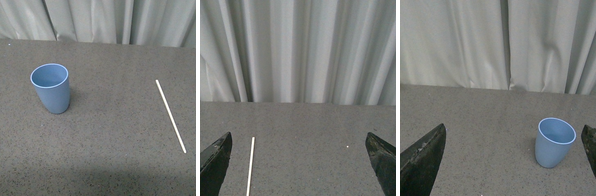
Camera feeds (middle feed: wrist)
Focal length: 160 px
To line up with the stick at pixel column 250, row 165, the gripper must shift left.
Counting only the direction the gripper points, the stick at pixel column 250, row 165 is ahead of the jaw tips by 20 cm.
